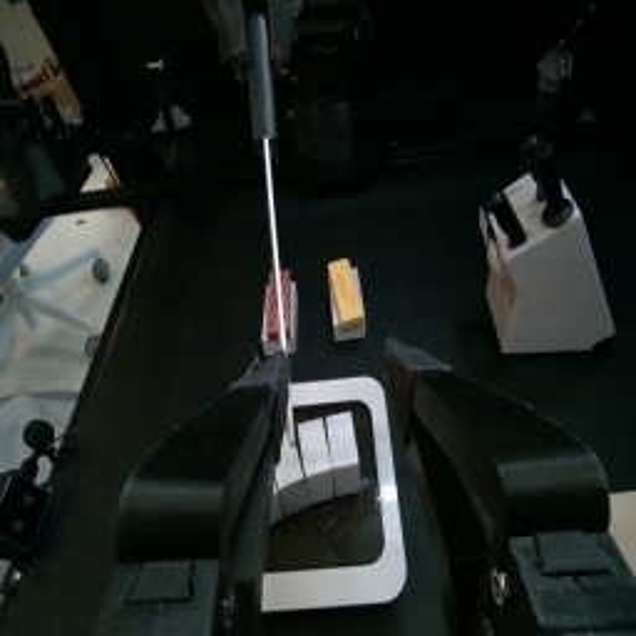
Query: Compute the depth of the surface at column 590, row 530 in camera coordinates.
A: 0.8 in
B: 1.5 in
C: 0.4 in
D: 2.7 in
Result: D
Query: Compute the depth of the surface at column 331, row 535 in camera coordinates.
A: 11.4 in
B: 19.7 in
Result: A
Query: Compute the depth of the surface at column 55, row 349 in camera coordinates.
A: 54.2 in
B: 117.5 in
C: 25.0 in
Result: A
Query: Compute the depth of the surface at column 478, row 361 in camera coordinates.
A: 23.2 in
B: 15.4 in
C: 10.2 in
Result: B
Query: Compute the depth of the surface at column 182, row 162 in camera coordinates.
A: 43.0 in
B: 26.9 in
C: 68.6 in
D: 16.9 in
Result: B
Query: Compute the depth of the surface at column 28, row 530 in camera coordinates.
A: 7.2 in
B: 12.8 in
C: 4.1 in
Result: B
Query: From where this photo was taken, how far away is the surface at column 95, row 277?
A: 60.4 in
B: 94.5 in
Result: A
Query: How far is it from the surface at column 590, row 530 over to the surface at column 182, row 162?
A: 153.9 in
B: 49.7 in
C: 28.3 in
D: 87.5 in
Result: C
